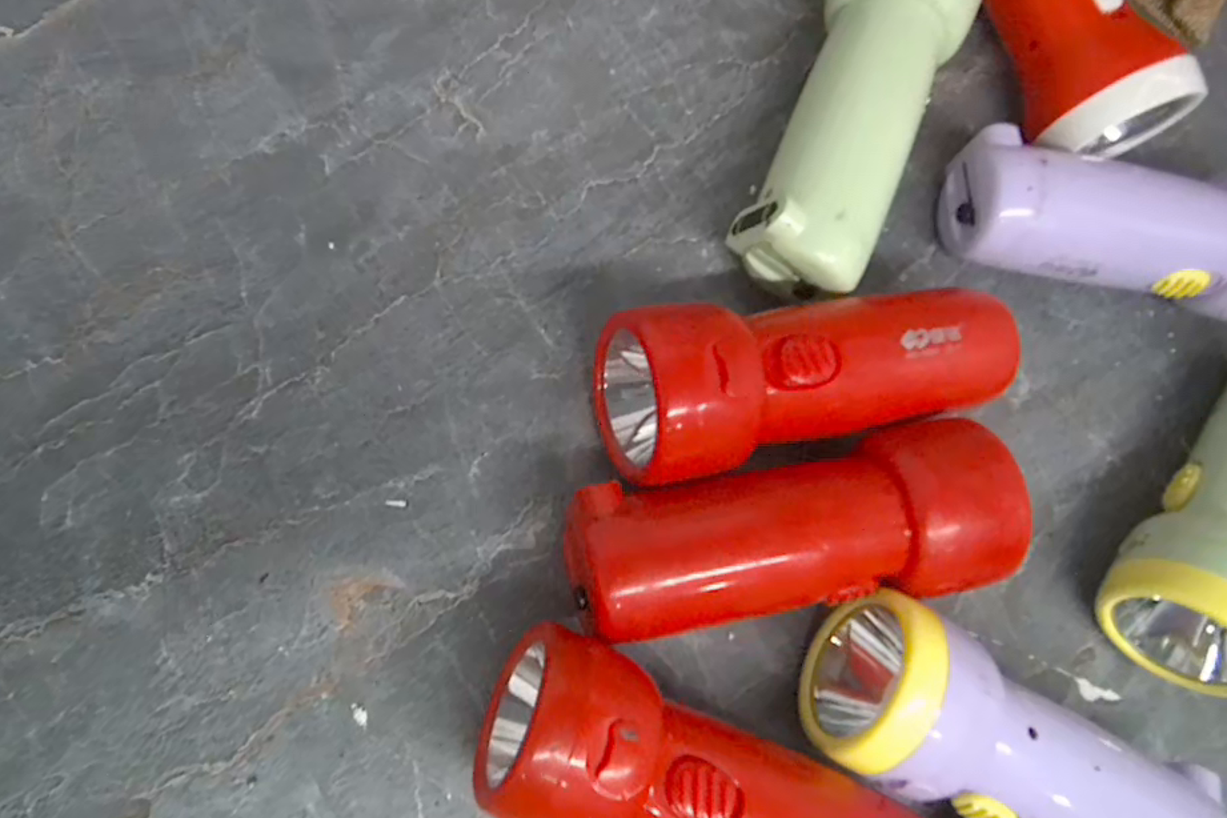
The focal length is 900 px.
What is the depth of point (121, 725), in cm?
22.3
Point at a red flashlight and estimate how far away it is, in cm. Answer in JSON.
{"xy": [708, 379], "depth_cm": 22.5}
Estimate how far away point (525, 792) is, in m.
0.201
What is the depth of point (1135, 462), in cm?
30.1
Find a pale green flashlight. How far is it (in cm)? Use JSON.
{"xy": [1206, 590], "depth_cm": 25.0}
